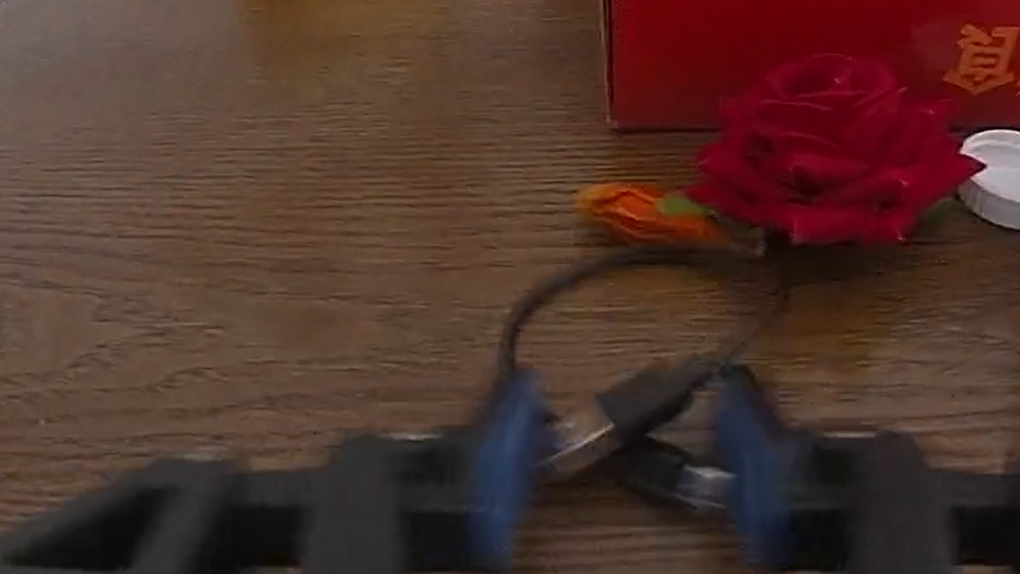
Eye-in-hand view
The real width of the red rose is roughly 2.0 inches.
